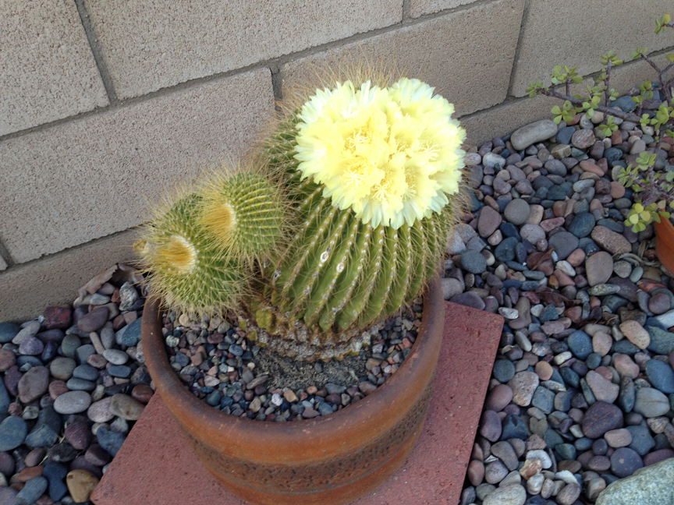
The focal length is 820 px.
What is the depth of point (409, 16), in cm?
113.5
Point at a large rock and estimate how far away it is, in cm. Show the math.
Pixel: (533, 134)
Opposite edges: (511, 143), (556, 125)
Apparent size = √((556 - 511)² + (143 - 125)²) = 48 px
Actual size ≈ 8.1 cm
Distance from the camera = focal length · actual size / apparent size = 820 · 8.1 / 48 = 138.4 cm
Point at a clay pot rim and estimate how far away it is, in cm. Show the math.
Pixel: (296, 428)
Opposite edges: (162, 395), (434, 367)
Apparent size = √((434 - 162)² + (395 - 367)²) = 273 px
Actual size ≈ 26.5 cm
Distance from the camera = focal length · actual size / apparent size = 820 · 26.5 / 273 = 79.6 cm
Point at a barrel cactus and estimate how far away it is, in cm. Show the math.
Pixel: (320, 221)
Opposite edges: (184, 310), (460, 128)
Apparent size = √((460 - 184)² + (310 - 128)²) = 331 px
Actual size ≈ 30.0 cm
Distance from the camera = focal length · actual size / apparent size = 820 · 30.0 / 331 = 74.3 cm
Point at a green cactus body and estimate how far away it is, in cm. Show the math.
Pixel: (339, 266)
Opposite edges: (306, 358), (365, 135)
Apparent size = √((365 - 306)² + (358 - 135)²) = 231 px
Actual size ≈ 21.7 cm
Distance from the camera = focal length · actual size / apparent size = 820 · 21.7 / 231 = 77.0 cm
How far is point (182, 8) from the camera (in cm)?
96.7
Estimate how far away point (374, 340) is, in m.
0.881
